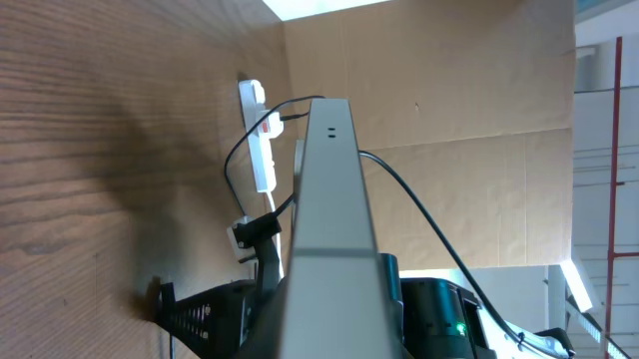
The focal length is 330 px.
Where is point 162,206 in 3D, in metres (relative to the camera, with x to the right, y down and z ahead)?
(-0.165, 0.028, 0.335)

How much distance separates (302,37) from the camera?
37.40 inches

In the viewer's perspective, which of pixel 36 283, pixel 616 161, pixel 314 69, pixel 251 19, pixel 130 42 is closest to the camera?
pixel 36 283

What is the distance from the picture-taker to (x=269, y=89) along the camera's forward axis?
755 millimetres

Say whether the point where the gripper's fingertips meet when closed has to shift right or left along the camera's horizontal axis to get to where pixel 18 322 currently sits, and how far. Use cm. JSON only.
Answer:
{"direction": "left", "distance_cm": 18.1}

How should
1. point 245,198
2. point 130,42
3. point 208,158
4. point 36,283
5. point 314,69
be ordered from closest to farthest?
point 36,283
point 130,42
point 208,158
point 245,198
point 314,69

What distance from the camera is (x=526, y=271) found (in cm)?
349.5

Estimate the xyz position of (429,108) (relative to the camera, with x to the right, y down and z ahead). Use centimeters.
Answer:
(31.2, -20.8, 93.4)

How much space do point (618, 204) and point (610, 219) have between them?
0.465 ft

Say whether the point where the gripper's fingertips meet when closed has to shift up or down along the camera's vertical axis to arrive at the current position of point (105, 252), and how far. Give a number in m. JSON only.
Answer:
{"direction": "down", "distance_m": 0.025}

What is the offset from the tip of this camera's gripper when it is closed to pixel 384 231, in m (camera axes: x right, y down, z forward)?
(0.203, 0.132, 0.945)

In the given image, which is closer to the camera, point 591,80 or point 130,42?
point 130,42

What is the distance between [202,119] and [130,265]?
0.220 meters

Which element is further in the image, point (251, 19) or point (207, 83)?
point (251, 19)

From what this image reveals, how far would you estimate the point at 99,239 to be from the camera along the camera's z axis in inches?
10.06

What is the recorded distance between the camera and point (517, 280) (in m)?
3.525

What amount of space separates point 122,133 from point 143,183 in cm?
5.1

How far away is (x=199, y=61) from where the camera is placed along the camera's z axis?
1.458ft

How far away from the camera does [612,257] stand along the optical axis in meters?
2.815

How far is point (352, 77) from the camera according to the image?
3.116 ft

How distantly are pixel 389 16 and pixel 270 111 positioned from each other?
0.547 metres

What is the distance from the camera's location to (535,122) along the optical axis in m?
0.894

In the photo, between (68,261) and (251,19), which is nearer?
(68,261)

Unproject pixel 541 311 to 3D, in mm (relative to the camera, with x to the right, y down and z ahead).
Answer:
(2432, 1456, 3548)

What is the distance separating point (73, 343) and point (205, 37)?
40.4 cm

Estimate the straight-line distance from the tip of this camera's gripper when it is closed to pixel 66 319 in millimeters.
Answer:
226

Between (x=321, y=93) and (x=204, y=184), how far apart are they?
0.630 m
